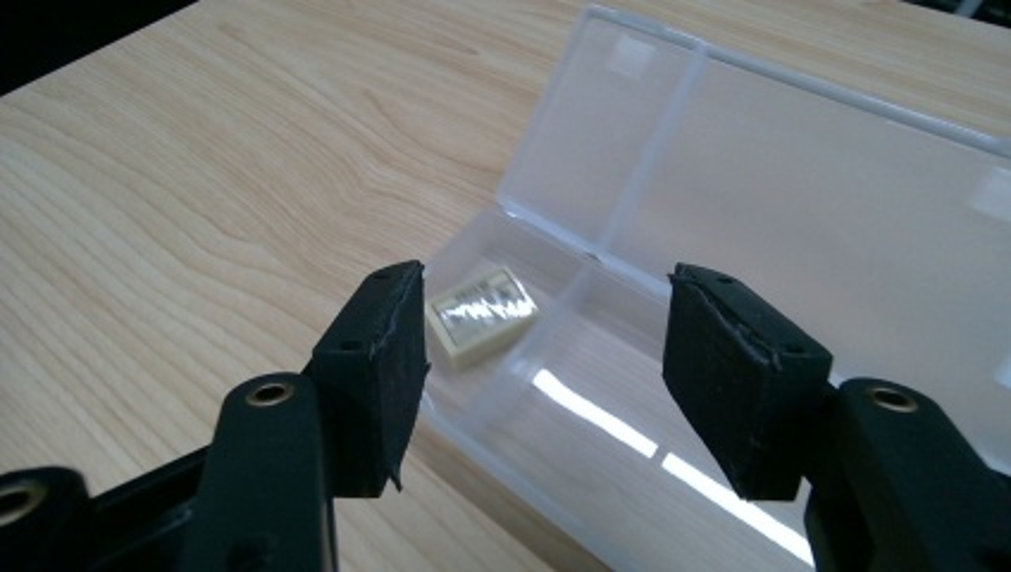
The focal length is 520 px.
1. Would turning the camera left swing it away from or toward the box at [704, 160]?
Away from.
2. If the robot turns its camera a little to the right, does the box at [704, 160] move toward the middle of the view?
Yes.
